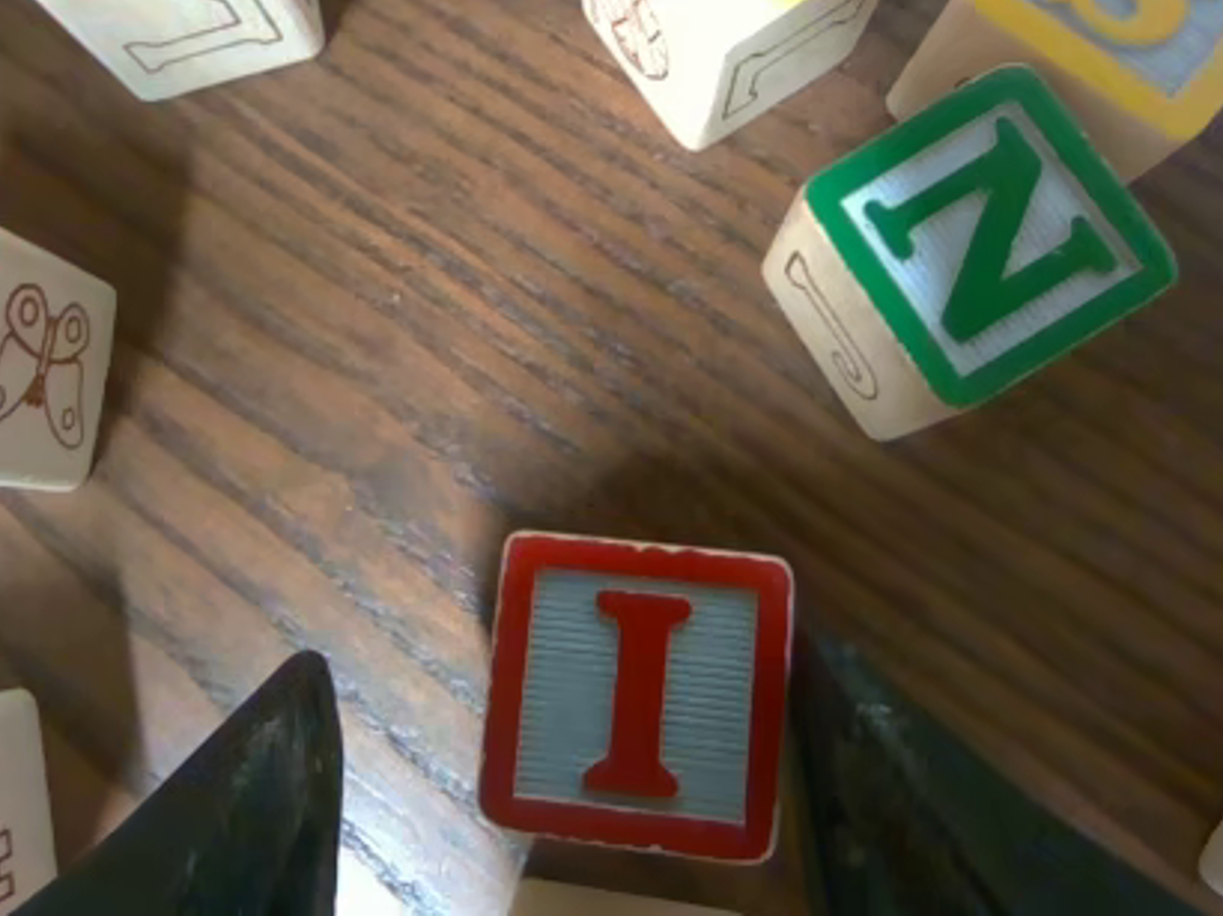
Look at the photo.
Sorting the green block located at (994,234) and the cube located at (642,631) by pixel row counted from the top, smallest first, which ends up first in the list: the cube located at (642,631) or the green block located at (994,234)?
the green block

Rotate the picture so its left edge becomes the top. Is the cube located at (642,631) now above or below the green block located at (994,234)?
above

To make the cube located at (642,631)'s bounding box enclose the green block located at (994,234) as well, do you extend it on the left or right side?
right

